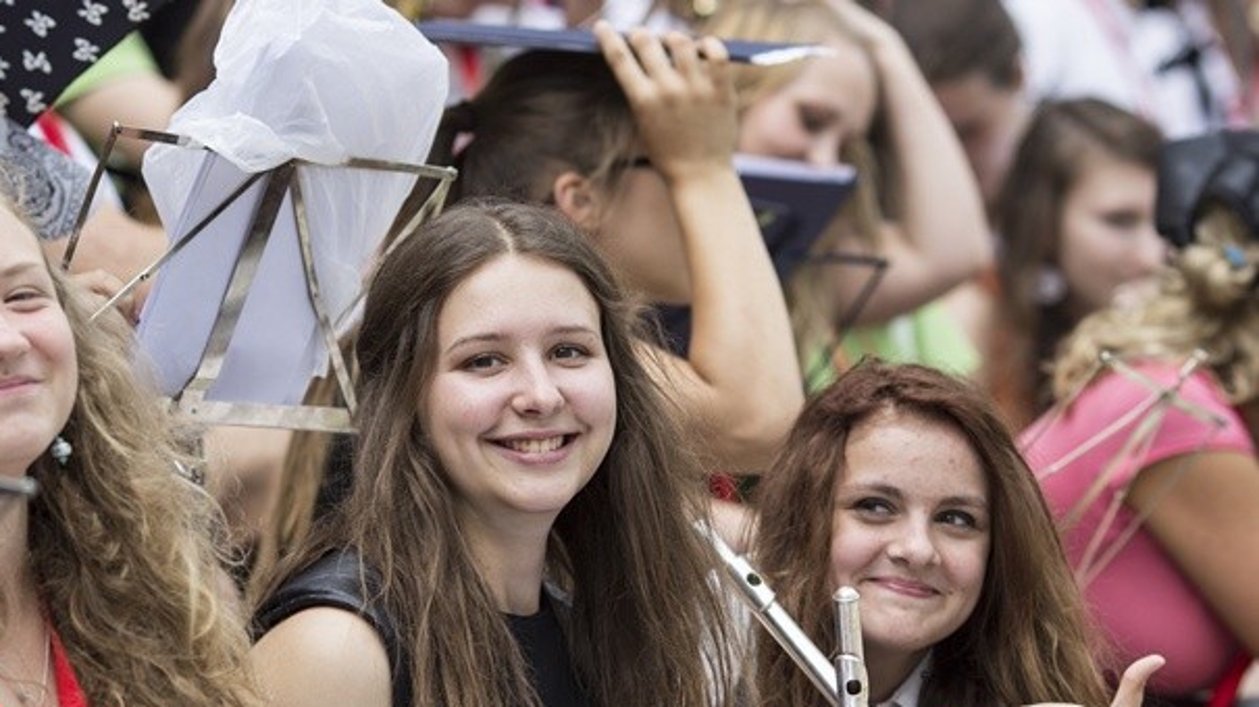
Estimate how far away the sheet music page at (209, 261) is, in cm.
652.3
